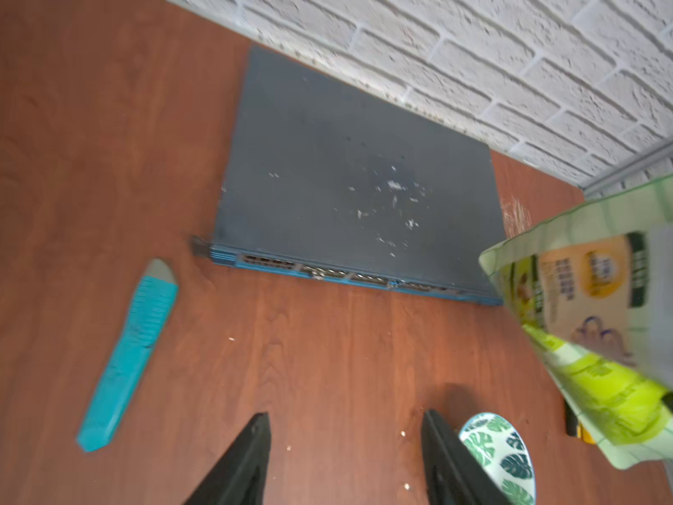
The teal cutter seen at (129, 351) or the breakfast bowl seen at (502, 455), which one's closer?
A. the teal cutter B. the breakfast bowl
A.
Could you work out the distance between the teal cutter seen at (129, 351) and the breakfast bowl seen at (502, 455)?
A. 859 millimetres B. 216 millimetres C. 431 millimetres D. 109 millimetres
C.
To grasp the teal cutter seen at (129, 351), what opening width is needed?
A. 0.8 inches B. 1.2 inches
B.
